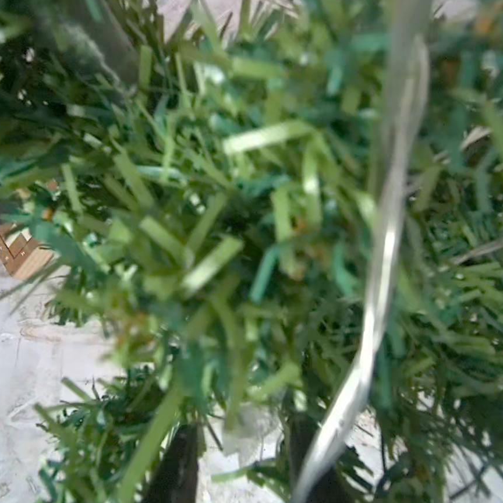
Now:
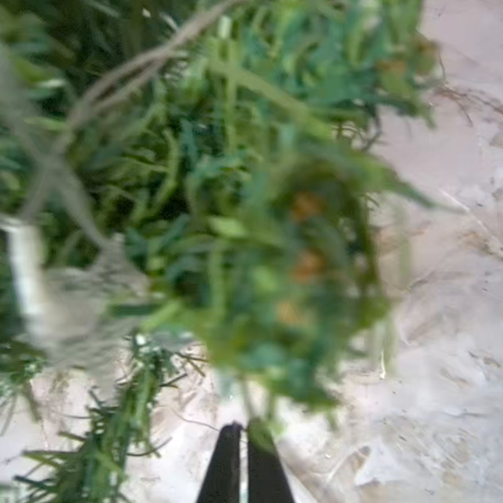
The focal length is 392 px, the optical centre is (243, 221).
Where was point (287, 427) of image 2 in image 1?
hidden
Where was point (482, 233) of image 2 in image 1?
out of view
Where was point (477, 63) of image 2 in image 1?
out of view
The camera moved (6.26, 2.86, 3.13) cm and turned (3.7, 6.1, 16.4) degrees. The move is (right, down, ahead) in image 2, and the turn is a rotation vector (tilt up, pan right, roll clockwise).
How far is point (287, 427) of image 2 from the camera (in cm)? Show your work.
In image 1: hidden, so can't triangulate
Depth: about 26.3 cm
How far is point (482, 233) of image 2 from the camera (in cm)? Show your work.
In image 1: out of view, so can't triangulate
Depth: about 25.4 cm
